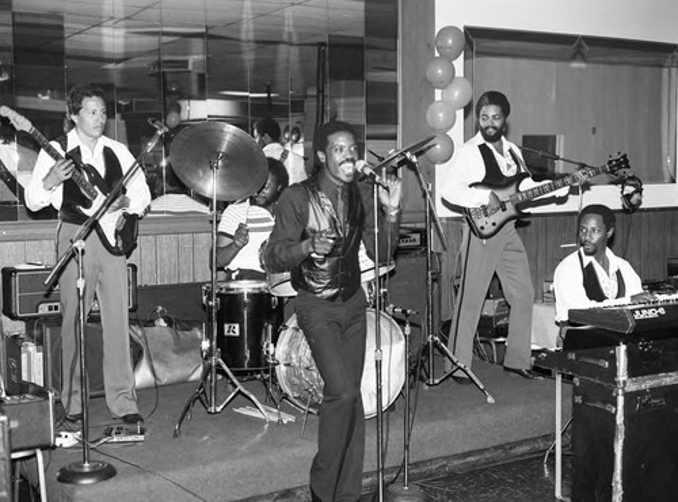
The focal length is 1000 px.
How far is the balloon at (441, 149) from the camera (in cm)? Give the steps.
Edge pixels: (450, 136), (432, 163)
Real size across the view ~ 26.6 cm
Size in the image = sqrt((450 - 432)**2 + (163 - 136)**2) = 32 px
Depth = focal length * real size / size in the image = 1000 * 26.6 / 32 = 831.2 cm
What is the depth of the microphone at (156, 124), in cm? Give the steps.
Edge pixels: (148, 118), (167, 131)
Real size across the view ~ 11.3 cm
Size in the image = sqrt((167 - 148)**2 + (131 - 118)**2) = 23 px
Depth = focal length * real size / size in the image = 1000 * 11.3 / 23 = 491.3 cm
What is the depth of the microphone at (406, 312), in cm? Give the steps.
Edge pixels: (386, 307), (417, 314)
Real size across the view ~ 20.0 cm
Size in the image = sqrt((417 - 386)**2 + (314 - 307)**2) = 32 px
Depth = focal length * real size / size in the image = 1000 * 20.0 / 32 = 625.0 cm
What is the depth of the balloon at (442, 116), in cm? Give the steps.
Edge pixels: (440, 100), (440, 132)
Real size across the view ~ 25.7 cm
Size in the image = 132 - 100 = 32 px
Depth = focal length * real size / size in the image = 1000 * 25.7 / 32 = 803.1 cm
